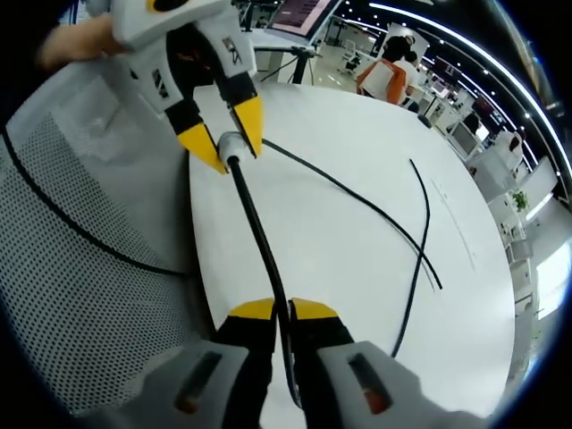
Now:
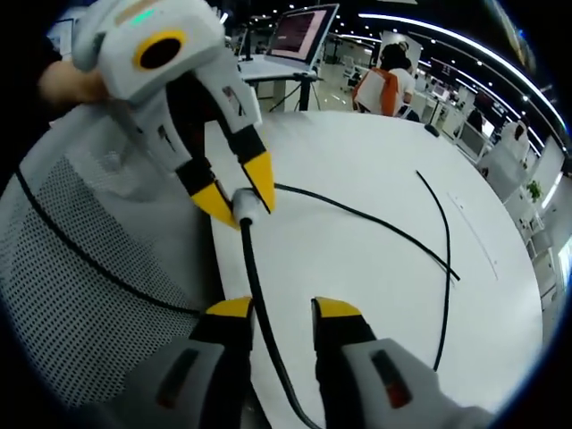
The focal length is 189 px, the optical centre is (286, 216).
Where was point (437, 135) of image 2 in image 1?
[429, 126]
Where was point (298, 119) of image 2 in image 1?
[291, 90]
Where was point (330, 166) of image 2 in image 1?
[318, 139]
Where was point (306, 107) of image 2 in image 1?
[299, 81]
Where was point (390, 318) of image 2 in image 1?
[367, 296]
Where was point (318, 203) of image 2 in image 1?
[302, 173]
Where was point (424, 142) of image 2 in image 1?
[415, 131]
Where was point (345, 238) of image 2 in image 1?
[327, 210]
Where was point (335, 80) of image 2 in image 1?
[333, 61]
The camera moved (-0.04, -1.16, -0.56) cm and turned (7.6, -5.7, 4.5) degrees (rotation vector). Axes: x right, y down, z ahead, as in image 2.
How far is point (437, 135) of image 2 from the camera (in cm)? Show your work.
Same point in image 1: (429, 126)
Lens distortion: too large to triangulate
Estimated depth ~ 68.5 cm
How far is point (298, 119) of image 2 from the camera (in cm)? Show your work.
Same point in image 1: (291, 90)
Lens distortion: too large to triangulate
Estimated depth ~ 51.1 cm
